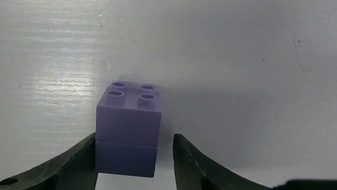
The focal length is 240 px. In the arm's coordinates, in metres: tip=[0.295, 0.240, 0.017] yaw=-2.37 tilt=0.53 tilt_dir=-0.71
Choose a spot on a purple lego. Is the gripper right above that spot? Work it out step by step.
Purple lego: pixel (128, 124)
Spot straight below the gripper: (136, 139)
Gap right in the image ≈ -0.002 m
Gap up in the image ≈ 0.021 m
Image right, in the arm's axes = (cos(yaw), sin(yaw)) = (cos(-2.37), sin(-2.37)) = (-0.717, -0.697)
Image up, in the arm's axes = (-sin(yaw), cos(yaw)) = (0.697, -0.717)
Move = gap right * image right + gap up * image up = -0.002 * (-0.717, -0.697) + 0.021 * (0.697, -0.717) = (0.016, -0.014) m
Goal = tip + move = (0.295, 0.240) + (0.016, -0.014) = (0.311, 0.226) m
Length of the move = sqrt(0.016^2 + (-0.014)^2) = 0.021 m
Lined up (within 0.02 m)? 0.021 >= 0.02, so no
